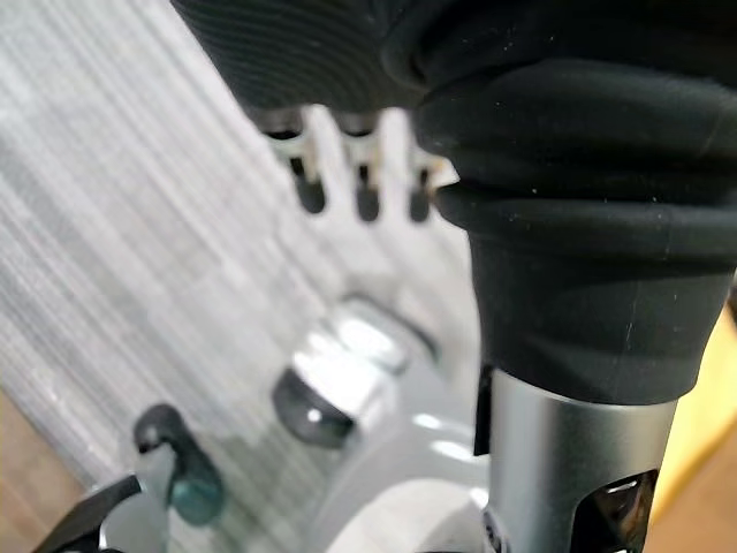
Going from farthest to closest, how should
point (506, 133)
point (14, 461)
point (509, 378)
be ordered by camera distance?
point (14, 461) → point (509, 378) → point (506, 133)

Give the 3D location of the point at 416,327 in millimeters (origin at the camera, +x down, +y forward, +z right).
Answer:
(67, 568, 62)

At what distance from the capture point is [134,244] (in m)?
0.507

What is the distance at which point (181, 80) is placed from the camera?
0.515 meters

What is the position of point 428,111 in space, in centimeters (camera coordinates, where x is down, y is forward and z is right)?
(-3.7, 7.2, 1.0)

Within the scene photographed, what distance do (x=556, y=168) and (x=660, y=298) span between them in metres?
0.031

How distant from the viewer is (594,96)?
5.3 cm

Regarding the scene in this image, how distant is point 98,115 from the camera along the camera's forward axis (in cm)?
49.5

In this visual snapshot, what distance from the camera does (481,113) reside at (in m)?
0.062

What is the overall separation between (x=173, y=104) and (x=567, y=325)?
625mm

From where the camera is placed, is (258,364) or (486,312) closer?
(486,312)

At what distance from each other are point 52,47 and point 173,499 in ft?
2.167

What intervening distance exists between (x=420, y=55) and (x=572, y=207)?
0.132 ft

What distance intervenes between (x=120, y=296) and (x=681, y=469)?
2.636 ft

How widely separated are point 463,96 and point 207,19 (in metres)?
0.053

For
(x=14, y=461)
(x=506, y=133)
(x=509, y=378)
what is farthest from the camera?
(x=14, y=461)

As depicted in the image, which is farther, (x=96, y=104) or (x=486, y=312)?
(x=96, y=104)

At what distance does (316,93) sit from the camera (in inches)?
3.44

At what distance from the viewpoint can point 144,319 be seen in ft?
1.672

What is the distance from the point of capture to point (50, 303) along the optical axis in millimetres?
488

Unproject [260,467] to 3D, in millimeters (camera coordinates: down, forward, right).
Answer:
(276, 531, -180)

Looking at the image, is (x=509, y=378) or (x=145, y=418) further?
(x=145, y=418)

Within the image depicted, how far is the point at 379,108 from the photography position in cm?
9.3
